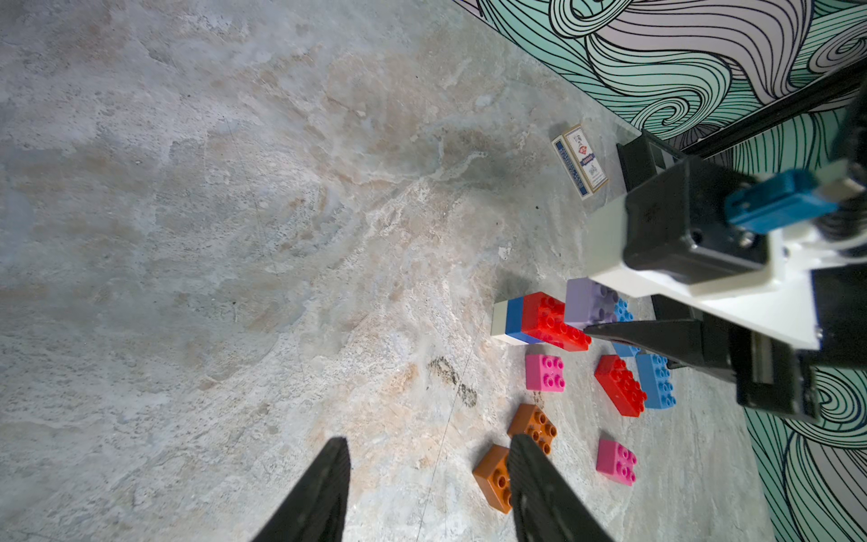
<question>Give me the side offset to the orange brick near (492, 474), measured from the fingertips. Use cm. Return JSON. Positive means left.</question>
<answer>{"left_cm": -5.2}</answer>
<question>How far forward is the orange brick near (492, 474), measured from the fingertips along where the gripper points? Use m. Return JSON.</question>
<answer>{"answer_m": 0.088}</answer>
